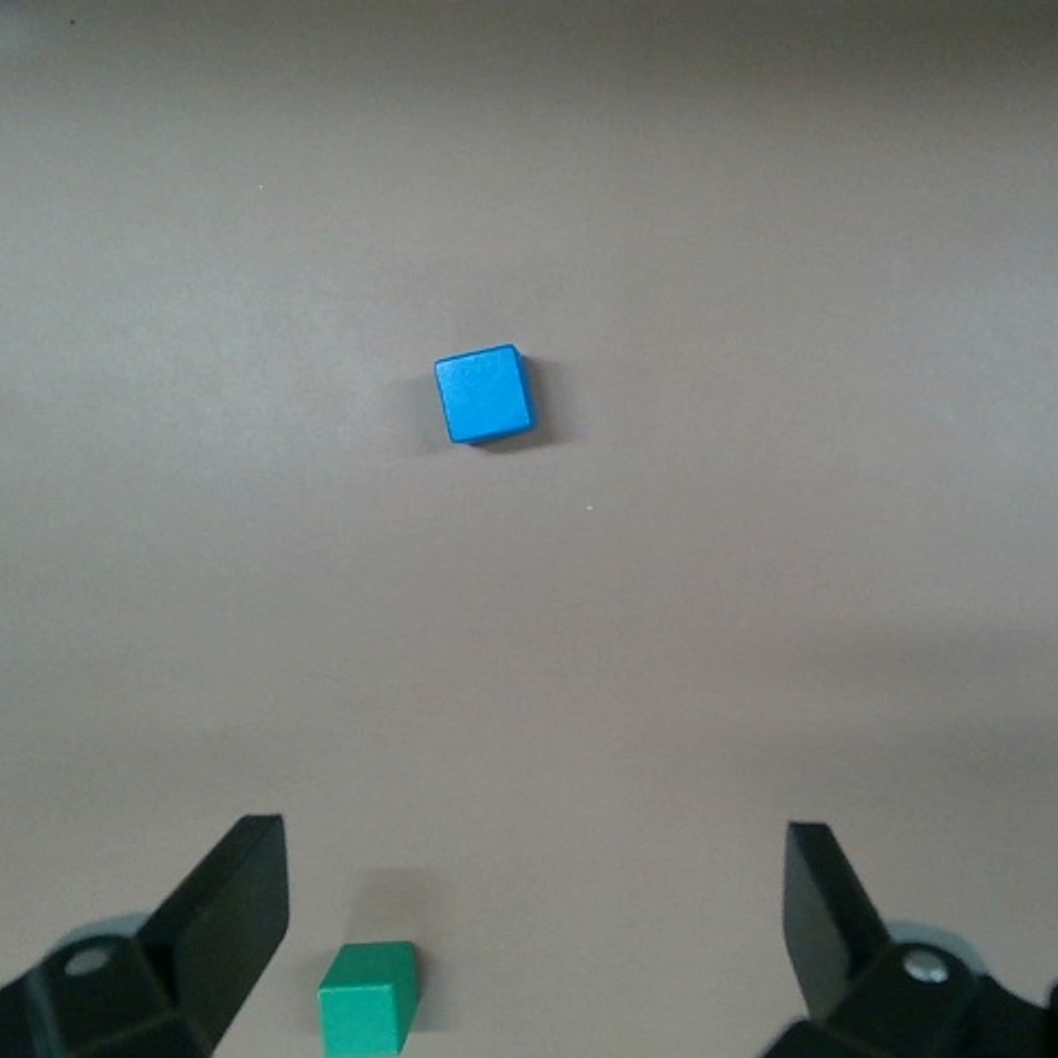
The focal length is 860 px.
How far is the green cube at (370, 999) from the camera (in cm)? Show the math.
Actual size ≈ 6.6 cm
Endpoints: (318, 999), (417, 999)
Size in the image = 417 - 318 = 99 px
Distance from the camera = focal length * actual size / size in the image = 860 * 6.6 / 99 = 57.3 cm
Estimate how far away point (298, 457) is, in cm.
55.7
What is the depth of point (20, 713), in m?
0.576
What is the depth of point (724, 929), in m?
0.585
